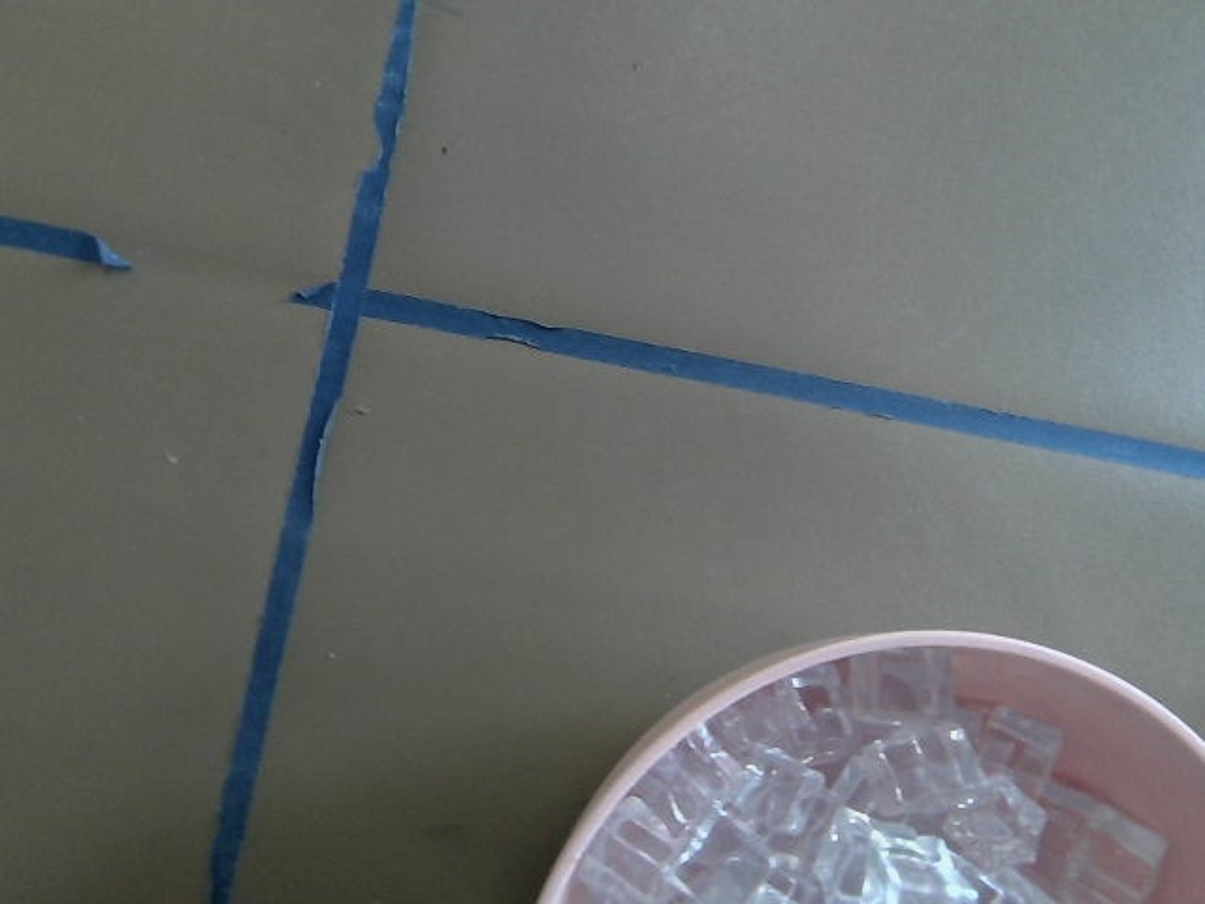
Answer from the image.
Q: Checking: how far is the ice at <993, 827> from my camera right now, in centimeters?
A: 25.1 cm
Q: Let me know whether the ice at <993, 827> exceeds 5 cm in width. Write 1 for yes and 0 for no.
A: 0
